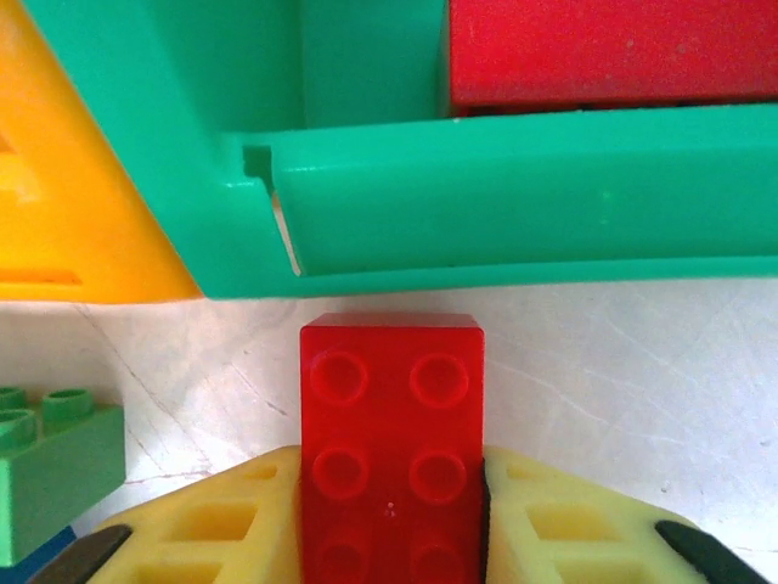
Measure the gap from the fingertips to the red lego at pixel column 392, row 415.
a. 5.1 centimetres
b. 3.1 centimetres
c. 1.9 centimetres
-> c
